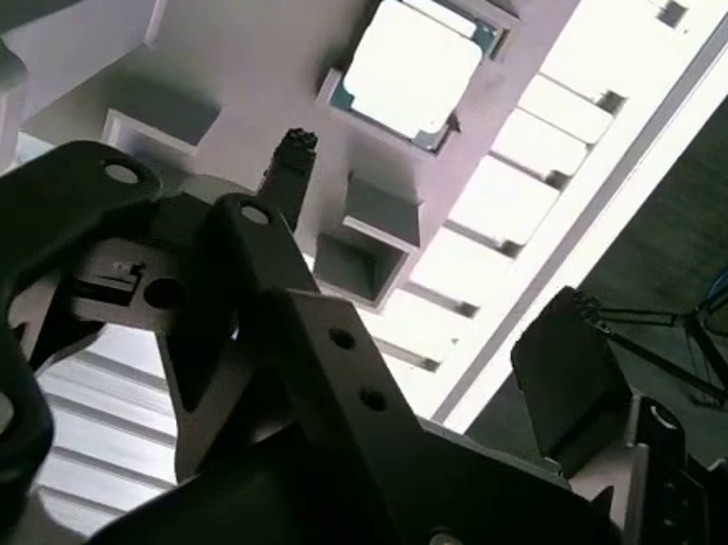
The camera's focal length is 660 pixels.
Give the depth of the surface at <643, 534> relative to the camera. About 3.1 in
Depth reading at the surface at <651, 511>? About 3.3 in
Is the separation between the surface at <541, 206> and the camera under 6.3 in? No
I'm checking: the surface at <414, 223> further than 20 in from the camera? No
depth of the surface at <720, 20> About 10.0 in
